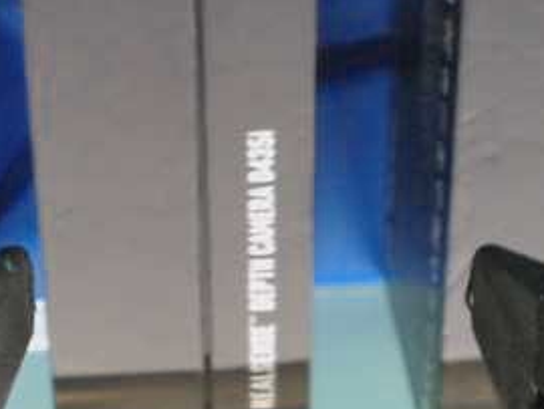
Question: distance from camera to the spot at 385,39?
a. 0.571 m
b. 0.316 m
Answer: b.

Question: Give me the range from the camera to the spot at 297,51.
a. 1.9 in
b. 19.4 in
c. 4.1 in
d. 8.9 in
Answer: d.

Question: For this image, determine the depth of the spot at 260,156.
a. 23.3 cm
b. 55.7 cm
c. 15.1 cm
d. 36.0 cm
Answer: a.

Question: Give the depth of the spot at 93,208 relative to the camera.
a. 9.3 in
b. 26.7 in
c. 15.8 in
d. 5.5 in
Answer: a.

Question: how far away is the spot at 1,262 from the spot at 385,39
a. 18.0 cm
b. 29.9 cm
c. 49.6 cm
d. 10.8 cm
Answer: a.

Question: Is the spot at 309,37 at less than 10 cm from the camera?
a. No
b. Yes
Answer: a.

